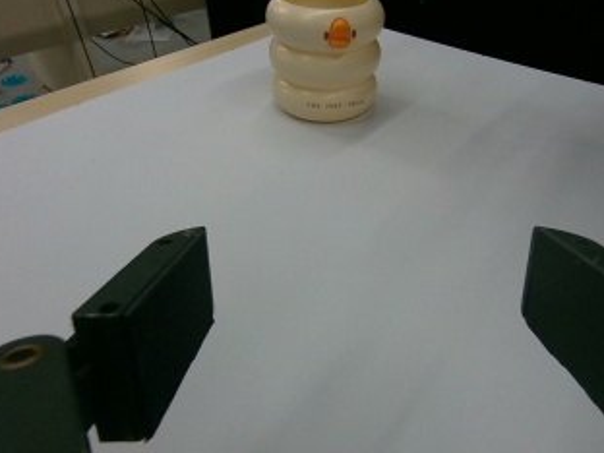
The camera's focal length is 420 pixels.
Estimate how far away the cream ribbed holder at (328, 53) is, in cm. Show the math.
Real span ≈ 9.8 cm
Opposite edges: (270, 56), (380, 56)
Span in pixels = 380 - 270 = 110 px
Depth = focal length × real span / span in pixels = 420 × 9.8 / 110 = 37.4 cm
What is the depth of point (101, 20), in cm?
150.2
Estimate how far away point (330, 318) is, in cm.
23.5
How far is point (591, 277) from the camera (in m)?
0.082
